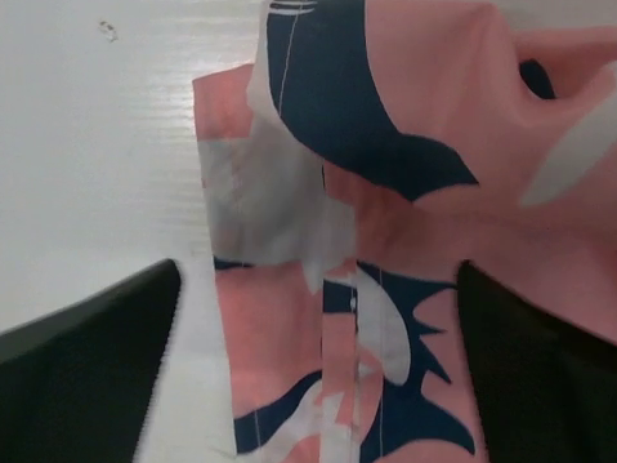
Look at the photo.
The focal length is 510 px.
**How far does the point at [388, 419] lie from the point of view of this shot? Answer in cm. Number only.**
18.9

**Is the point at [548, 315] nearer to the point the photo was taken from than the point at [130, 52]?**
yes

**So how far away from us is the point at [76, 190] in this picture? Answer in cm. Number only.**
19.0

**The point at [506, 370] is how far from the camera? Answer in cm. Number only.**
10.2

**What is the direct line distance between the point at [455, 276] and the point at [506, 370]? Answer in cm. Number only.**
6.7

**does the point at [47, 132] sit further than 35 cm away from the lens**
no

